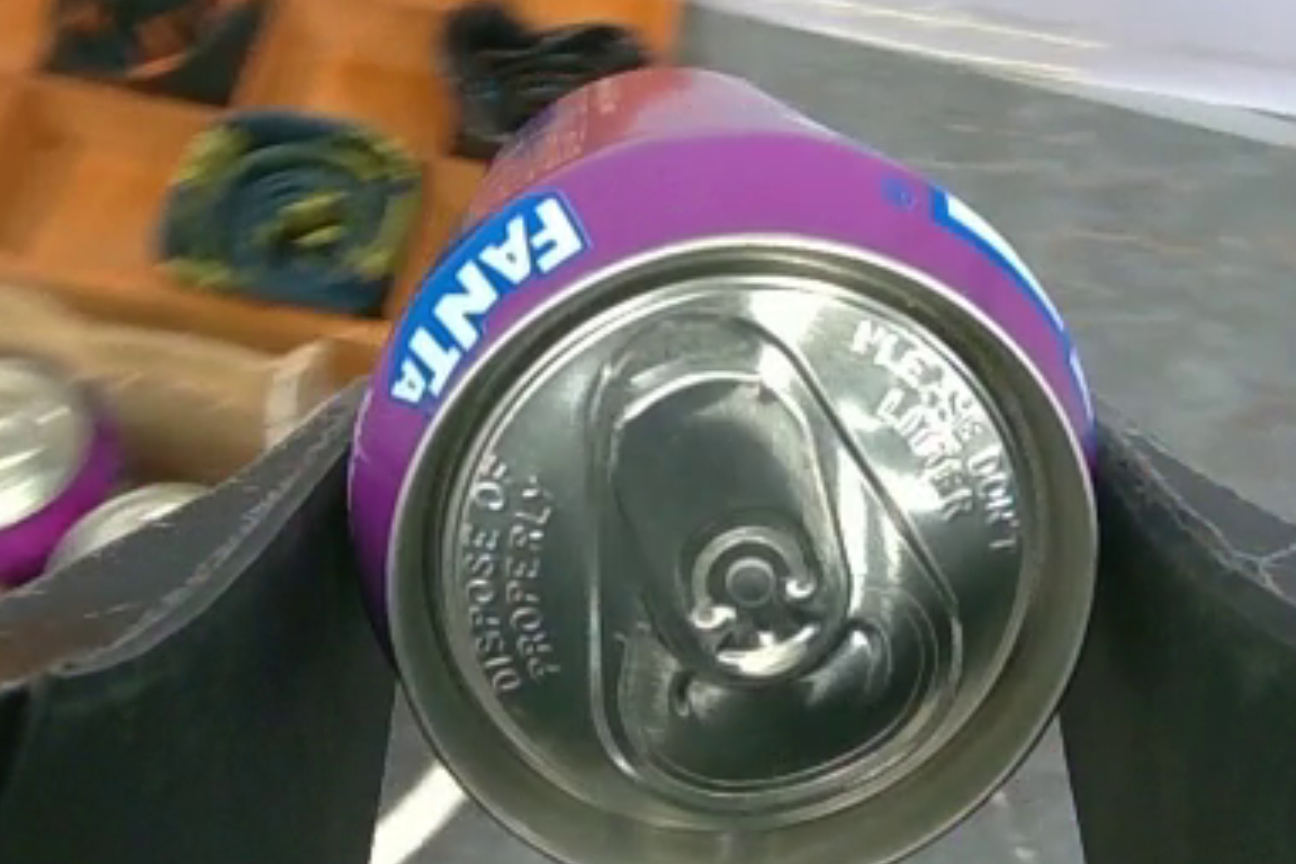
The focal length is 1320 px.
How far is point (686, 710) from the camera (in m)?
0.102
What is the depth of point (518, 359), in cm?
9.7
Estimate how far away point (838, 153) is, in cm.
10.5
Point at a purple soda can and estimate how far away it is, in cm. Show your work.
Location: (720, 467)
Edges: (551, 851), (907, 169)
Size in the image = √((907 − 551)² + (851 − 169)²) = 769 px
True size ≈ 6.1 cm
Depth = focal length × true size ÷ size in the image = 1320 × 6.1 ÷ 769 = 10.5 cm
